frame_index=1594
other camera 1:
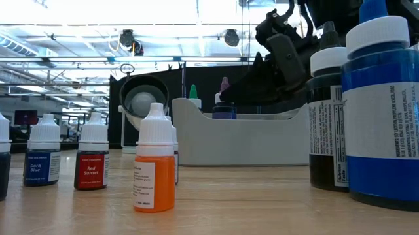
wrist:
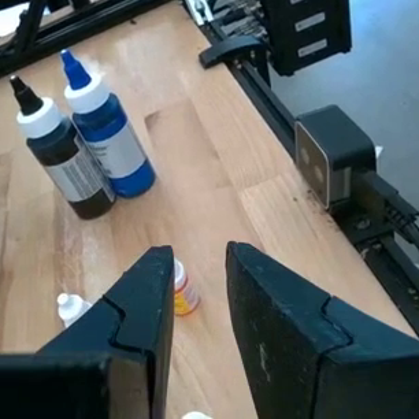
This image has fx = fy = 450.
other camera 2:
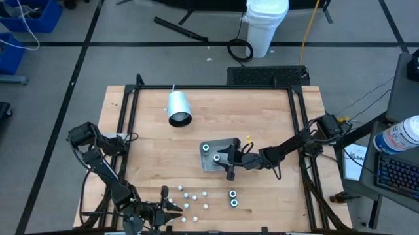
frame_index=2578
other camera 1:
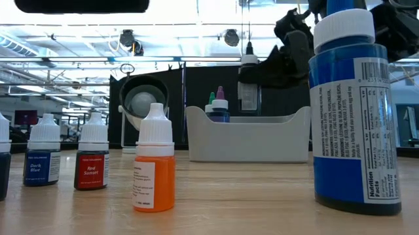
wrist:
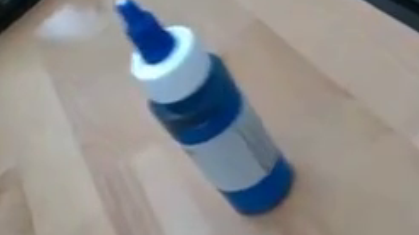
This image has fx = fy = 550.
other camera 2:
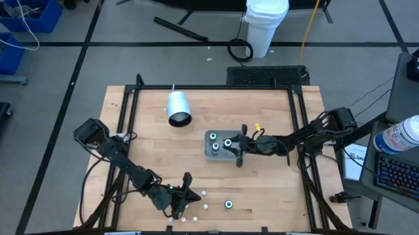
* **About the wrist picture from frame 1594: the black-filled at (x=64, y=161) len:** 11.7 cm.
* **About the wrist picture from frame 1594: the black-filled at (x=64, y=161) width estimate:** 3.2 cm.
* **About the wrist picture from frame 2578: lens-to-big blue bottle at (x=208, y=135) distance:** 21.5 cm.
